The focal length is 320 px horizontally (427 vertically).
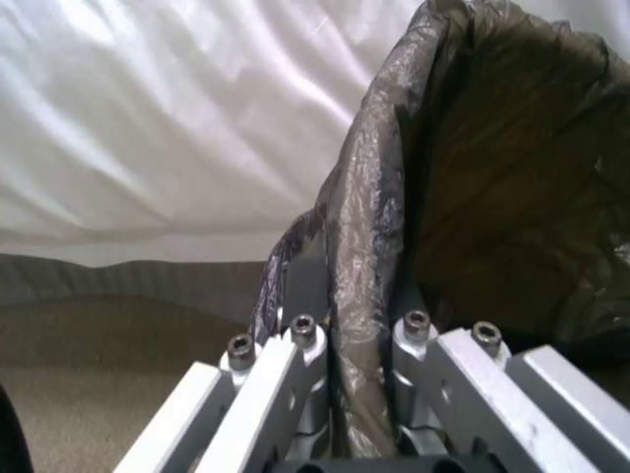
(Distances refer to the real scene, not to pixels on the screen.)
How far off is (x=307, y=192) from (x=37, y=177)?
0.802 feet

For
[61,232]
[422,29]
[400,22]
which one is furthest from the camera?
[61,232]

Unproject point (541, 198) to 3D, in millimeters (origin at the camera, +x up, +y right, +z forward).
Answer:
(18, 137, 192)

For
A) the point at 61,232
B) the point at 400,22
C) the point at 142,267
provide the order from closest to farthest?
the point at 400,22 < the point at 61,232 < the point at 142,267

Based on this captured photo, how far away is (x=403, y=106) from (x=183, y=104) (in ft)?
0.685

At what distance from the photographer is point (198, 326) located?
2.000 feet

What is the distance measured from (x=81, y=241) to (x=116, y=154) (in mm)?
101

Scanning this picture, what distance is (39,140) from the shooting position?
272mm

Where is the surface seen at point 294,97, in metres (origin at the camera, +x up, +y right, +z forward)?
(0.090, -0.016, 0.271)

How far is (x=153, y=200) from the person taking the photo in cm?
30.0

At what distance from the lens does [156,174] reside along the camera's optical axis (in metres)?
0.288

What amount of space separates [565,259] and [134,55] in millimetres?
331

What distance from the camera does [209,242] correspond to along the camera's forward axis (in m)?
0.338

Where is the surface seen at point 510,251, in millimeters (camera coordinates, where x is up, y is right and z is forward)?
(-6, 131, 211)

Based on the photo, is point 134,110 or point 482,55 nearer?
point 482,55

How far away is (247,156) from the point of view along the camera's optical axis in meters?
0.286

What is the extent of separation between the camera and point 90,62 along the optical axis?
251 mm

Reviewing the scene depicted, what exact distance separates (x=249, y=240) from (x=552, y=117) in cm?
26.0

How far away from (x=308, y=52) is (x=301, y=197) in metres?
0.094

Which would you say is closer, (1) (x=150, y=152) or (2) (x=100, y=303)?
(1) (x=150, y=152)

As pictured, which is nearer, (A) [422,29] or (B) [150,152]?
(A) [422,29]

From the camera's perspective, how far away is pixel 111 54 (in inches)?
9.82

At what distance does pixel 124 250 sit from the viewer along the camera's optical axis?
13.52 inches
